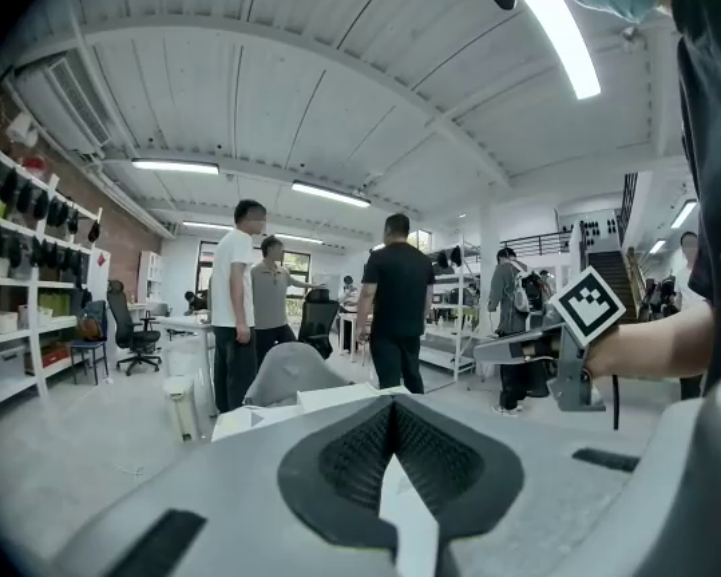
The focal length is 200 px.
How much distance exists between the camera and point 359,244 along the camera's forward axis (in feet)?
18.283

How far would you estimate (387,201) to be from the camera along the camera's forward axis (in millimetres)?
3693

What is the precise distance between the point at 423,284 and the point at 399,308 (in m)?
0.257

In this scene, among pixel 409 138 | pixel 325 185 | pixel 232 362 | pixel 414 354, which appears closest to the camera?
pixel 232 362

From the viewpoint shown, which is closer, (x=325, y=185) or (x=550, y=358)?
(x=550, y=358)

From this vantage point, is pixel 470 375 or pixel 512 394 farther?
pixel 470 375

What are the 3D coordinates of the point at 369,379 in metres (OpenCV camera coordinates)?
(0.109, 1.250, 2.624)

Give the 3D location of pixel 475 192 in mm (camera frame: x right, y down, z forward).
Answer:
(1853, -1627, 2843)

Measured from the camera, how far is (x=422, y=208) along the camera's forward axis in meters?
3.827

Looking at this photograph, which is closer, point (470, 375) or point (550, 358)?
point (550, 358)

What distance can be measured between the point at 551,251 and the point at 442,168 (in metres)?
6.888

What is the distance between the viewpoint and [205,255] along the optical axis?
508.8 cm

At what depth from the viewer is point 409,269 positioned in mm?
1348

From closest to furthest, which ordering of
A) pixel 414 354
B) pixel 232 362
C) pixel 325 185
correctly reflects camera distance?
pixel 232 362 → pixel 414 354 → pixel 325 185

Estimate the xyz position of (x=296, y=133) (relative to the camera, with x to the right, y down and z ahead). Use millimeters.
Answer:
(-811, -1846, 2083)

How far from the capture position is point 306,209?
14.064 feet

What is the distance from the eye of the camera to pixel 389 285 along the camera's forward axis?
53.33 inches

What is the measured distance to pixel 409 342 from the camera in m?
1.429

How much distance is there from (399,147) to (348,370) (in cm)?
315.3

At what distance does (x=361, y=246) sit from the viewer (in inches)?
220.22

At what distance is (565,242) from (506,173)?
20.458ft

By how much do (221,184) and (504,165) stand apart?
14.903 ft

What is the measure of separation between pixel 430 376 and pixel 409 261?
2.022m
